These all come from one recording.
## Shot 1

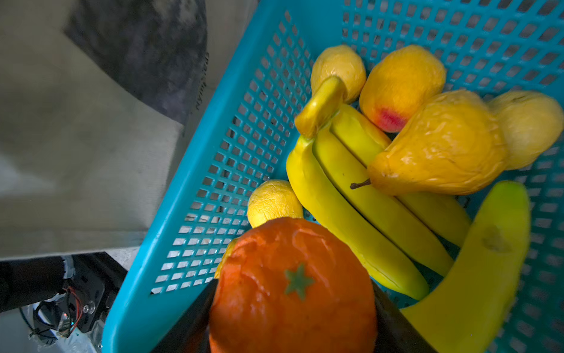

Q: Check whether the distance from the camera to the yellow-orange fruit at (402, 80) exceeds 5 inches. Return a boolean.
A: true
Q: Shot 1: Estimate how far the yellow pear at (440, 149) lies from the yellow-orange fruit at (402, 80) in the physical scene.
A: Between the yellow-orange fruit at (402, 80) and the yellow pear at (440, 149), the distance is 2.5 inches.
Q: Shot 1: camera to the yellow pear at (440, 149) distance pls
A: Along the camera's viewing axis, the yellow pear at (440, 149) is 4.8 inches out.
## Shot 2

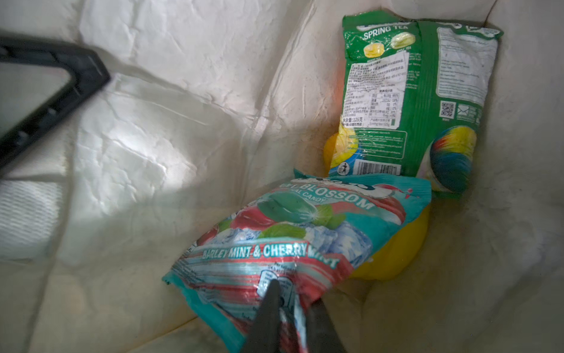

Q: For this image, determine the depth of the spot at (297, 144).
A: In this image, the depth of the spot at (297, 144) is roughly 8.1 inches.
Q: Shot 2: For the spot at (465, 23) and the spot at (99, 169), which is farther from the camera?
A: Of the spot at (465, 23) and the spot at (99, 169), the camera is farther from the spot at (465, 23).
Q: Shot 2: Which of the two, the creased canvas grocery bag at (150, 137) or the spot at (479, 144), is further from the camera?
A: Comparing how far the creased canvas grocery bag at (150, 137) and the spot at (479, 144) are from the camera, the farther is the spot at (479, 144).
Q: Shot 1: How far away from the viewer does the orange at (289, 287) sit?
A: The camera depth at the orange at (289, 287) is 2.7 inches.
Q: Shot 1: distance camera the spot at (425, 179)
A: By my estimate, the spot at (425, 179) is 5.3 inches from the camera.
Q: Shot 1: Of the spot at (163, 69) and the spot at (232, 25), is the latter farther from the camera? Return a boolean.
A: true
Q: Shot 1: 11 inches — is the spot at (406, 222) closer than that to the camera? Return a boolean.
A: true
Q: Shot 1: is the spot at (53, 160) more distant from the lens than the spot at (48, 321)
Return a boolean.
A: false
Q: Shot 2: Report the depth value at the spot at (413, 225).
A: From the lens, the spot at (413, 225) is about 7.3 inches away.
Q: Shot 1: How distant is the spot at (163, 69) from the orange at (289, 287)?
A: From the orange at (289, 287) to the spot at (163, 69) it is 6.0 inches.
